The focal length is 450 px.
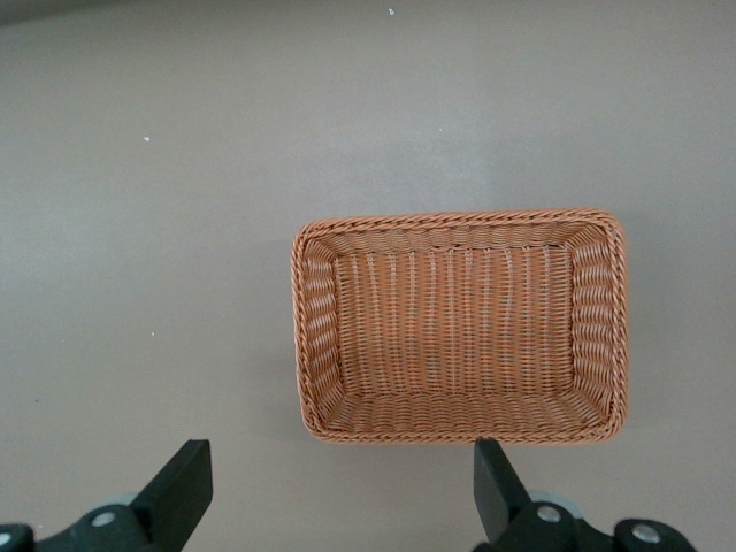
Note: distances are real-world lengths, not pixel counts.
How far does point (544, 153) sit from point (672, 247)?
17.6 cm

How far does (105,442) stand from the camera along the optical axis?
578mm

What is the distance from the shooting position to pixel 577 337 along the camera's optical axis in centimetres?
49.9

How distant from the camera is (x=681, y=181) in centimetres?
48.5

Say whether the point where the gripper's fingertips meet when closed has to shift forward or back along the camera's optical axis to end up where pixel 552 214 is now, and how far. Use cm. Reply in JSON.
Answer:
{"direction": "forward", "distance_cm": 28.2}

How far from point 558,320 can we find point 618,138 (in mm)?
212

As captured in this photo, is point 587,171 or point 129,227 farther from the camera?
point 129,227

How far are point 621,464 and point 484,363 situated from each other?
0.643ft

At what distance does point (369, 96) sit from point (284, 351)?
31.9 cm

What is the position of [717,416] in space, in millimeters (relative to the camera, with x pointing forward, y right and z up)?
(497, 388, -153)

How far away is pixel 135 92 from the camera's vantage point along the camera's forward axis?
1.780ft

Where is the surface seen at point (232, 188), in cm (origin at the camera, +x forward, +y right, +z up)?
(53.8, -16.8, 11.2)

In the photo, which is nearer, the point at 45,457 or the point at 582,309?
the point at 582,309

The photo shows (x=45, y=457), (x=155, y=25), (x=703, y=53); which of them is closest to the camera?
(x=703, y=53)

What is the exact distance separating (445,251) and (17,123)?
56.1 centimetres

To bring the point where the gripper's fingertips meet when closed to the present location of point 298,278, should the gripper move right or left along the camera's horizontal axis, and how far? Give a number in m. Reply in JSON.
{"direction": "left", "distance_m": 0.069}

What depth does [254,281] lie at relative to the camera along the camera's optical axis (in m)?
0.543

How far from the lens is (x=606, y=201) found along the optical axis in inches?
19.49

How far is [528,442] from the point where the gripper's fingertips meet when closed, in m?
0.354

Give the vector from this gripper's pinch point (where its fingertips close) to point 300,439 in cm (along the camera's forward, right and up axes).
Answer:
(38.5, -7.7, -13.4)

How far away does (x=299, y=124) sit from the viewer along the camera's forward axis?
1.721 feet

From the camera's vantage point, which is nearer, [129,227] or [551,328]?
[551,328]

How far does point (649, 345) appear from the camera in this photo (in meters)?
0.500

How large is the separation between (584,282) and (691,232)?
13.3cm

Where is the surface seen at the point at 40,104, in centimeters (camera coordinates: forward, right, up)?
(55.7, -41.7, 22.3)

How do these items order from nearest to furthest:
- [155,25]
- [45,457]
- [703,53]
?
[703,53] → [155,25] → [45,457]

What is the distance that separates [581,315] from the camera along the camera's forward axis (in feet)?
1.614
